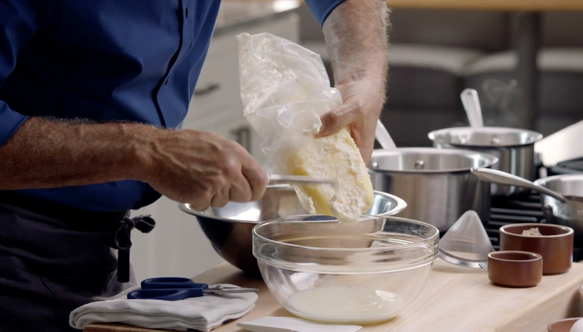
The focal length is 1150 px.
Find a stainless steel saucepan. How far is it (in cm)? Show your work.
Pixel: (434, 183)
Edges: (368, 167), (489, 195)
Apparent span = sqrt((489 - 368)^2 + (195 - 167)^2) = 124 px
Actual span: about 20.0 cm
Depth = focal length * actual span / apparent span = 1150 * 20.0 / 124 = 185.5 cm
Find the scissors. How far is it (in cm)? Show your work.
Pixel: (179, 290)
Edges: (128, 293), (258, 290)
Apparent span = sqrt((258 - 128)^2 + (293 - 290)^2) = 130 px
Actual span: about 17.6 cm
Depth = focal length * actual span / apparent span = 1150 * 17.6 / 130 = 155.7 cm
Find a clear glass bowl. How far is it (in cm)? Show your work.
Pixel: (345, 266)
Edges: (257, 262), (431, 266)
Apparent span = sqrt((431 - 257)^2 + (266 - 262)^2) = 174 px
Actual span: about 22.5 cm
Depth = focal length * actual span / apparent span = 1150 * 22.5 / 174 = 148.7 cm
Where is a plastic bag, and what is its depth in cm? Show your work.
Pixel: (283, 95)
Edges: (270, 34), (288, 172)
Apparent span = sqrt((288 - 270)^2 + (172 - 34)^2) = 139 px
Actual span: about 19.8 cm
Depth = focal length * actual span / apparent span = 1150 * 19.8 / 139 = 163.8 cm
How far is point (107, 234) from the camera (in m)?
1.764
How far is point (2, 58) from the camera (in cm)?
149.2
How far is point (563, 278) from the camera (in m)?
1.647
